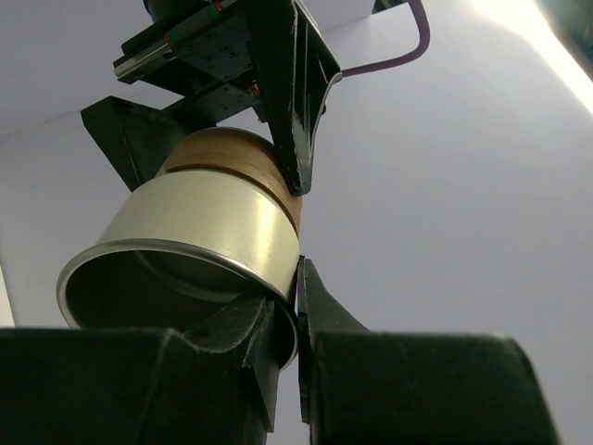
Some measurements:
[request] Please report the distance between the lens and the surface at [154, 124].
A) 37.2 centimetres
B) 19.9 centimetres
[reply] B
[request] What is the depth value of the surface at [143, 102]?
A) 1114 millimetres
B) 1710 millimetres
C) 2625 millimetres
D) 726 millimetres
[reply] D
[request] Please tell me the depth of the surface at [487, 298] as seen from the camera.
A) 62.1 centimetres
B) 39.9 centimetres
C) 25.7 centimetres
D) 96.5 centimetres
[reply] A
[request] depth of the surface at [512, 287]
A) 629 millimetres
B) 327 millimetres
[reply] A
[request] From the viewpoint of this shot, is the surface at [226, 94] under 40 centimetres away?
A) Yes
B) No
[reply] A
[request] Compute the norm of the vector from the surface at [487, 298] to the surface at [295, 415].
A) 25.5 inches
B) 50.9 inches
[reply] A
